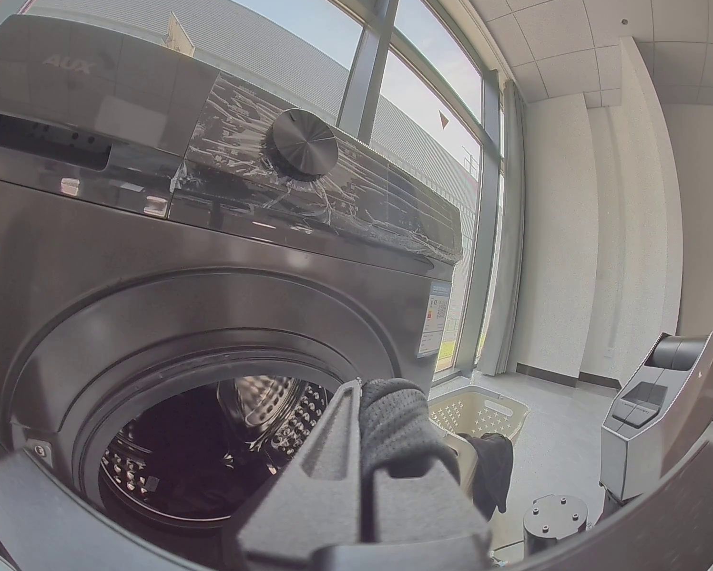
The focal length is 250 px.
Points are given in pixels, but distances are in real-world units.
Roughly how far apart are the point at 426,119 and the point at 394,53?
45.0 cm

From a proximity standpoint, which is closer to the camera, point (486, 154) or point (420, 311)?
point (420, 311)

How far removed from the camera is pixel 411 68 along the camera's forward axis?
3.736ft

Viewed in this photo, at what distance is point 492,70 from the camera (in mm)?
1706

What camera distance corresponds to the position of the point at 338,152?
0.623ft

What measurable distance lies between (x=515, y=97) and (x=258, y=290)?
2993 mm

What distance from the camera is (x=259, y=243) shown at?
0.574 ft

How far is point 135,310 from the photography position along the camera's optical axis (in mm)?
131

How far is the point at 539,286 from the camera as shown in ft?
6.28

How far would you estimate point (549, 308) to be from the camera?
185.4 centimetres

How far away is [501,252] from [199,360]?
2.24 m

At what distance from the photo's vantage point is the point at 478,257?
1.89 metres

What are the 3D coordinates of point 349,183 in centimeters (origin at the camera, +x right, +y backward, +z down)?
(-0.7, -21.5, -9.3)

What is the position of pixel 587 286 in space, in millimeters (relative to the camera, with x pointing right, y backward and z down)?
(1973, -1640, 75)

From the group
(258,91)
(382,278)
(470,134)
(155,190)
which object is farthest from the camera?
(470,134)

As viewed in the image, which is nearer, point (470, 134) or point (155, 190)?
point (155, 190)

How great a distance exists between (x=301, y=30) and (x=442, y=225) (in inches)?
45.01

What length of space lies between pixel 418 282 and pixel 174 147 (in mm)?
286

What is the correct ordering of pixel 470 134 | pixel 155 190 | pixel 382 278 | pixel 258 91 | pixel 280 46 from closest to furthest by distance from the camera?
pixel 155 190 → pixel 258 91 → pixel 382 278 → pixel 280 46 → pixel 470 134

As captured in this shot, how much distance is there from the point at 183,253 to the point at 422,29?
2.04 m

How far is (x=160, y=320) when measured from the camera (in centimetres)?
14.4

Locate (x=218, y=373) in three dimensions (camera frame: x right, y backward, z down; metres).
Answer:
(-0.106, -0.175, 0.070)
